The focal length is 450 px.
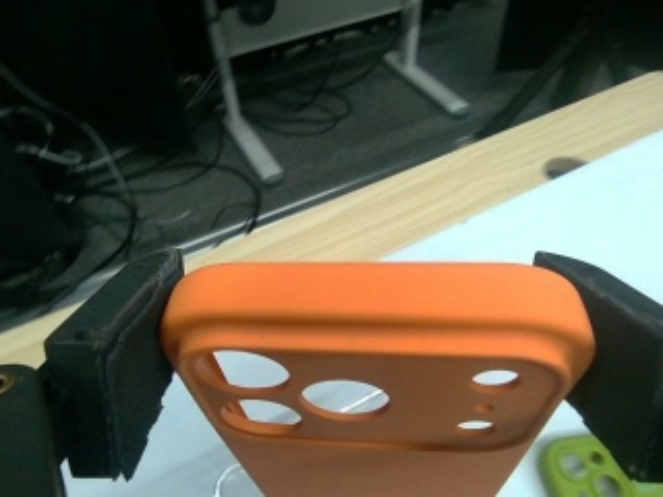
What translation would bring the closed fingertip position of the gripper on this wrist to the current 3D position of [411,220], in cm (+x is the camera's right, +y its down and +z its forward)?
(6.7, -3.3, 30.0)

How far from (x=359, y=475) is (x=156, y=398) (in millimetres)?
69

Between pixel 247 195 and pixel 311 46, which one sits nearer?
pixel 247 195

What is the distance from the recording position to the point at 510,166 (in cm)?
45.6

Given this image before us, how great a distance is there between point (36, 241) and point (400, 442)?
1325 mm

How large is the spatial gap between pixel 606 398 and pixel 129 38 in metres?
1.339

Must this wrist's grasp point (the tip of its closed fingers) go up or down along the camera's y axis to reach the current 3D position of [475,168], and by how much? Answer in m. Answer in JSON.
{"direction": "up", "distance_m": 0.087}

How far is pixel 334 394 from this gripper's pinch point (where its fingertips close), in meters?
0.142

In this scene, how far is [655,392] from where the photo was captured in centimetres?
6.7

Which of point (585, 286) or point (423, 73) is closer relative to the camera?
point (585, 286)

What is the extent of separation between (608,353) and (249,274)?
0.062 meters

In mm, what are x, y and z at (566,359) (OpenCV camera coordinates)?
(38, 18, 73)

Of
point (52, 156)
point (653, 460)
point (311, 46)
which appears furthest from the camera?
point (311, 46)

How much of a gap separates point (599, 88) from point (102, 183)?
1.665 metres

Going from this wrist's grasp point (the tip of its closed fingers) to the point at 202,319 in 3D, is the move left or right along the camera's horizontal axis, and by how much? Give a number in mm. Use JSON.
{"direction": "left", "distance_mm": 28}

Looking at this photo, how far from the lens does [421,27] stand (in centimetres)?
204.8

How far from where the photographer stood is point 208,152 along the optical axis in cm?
155.3

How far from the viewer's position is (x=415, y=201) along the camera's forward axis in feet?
1.403

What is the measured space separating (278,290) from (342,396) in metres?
0.178

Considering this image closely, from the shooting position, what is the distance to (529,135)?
48.6 cm

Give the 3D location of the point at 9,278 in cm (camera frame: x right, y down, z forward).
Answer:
(-86.9, 8.1, 117.7)

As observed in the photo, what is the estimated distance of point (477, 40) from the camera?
197.3 cm

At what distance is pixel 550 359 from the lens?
71 mm

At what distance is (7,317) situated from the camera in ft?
3.755

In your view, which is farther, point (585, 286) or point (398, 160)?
point (398, 160)

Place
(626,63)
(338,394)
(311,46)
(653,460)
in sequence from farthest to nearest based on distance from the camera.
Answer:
(311,46) → (626,63) → (338,394) → (653,460)

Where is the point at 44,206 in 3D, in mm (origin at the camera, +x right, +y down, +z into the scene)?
(-729, -108, 1113)
